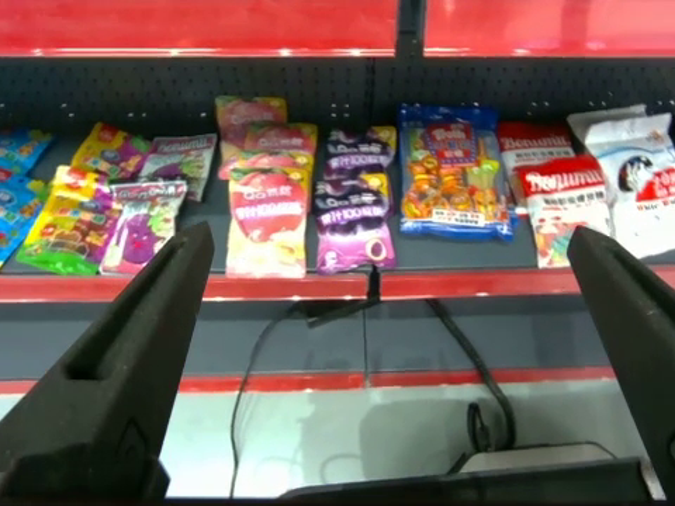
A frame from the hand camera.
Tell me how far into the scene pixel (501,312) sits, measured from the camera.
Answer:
1021 millimeters
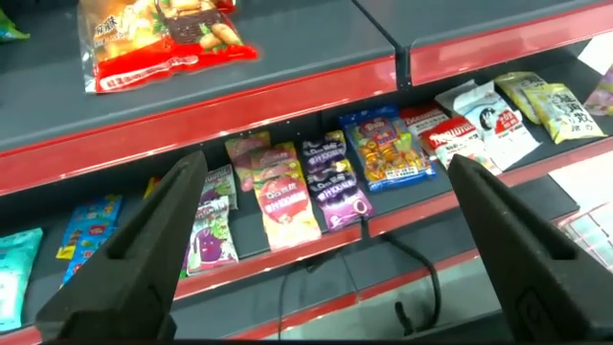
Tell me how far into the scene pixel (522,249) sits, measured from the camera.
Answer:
82 millimeters
